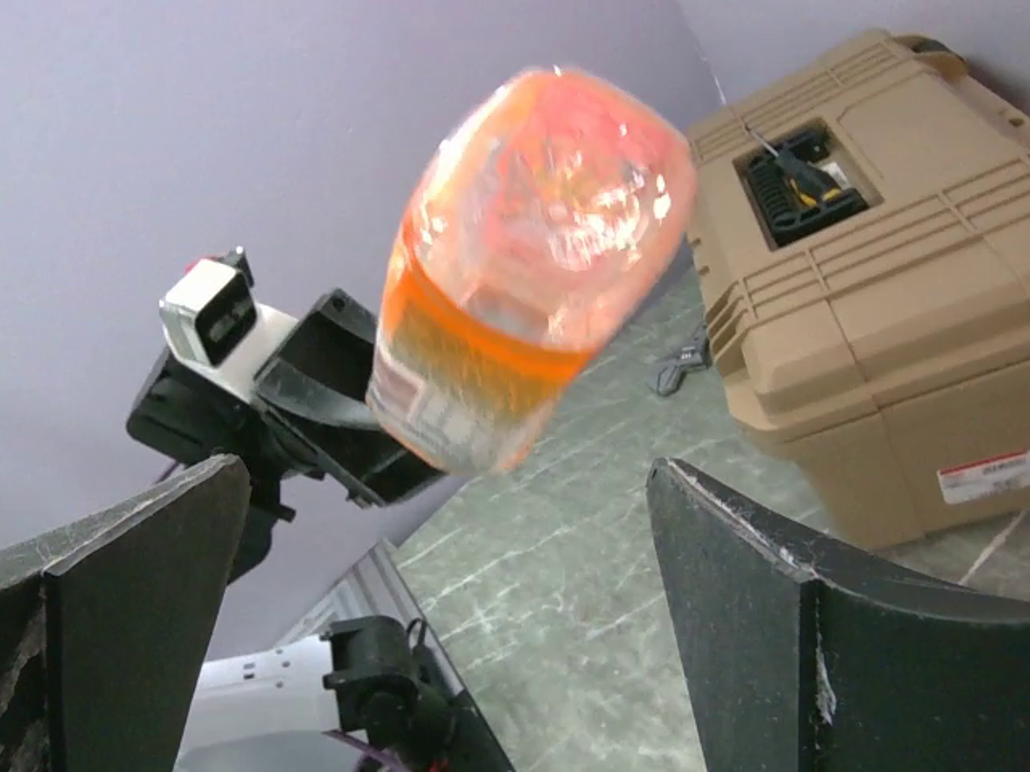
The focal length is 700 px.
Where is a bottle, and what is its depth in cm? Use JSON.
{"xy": [544, 217], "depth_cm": 18.7}
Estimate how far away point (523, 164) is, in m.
0.191
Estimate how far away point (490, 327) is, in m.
0.191
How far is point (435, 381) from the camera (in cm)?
22.0
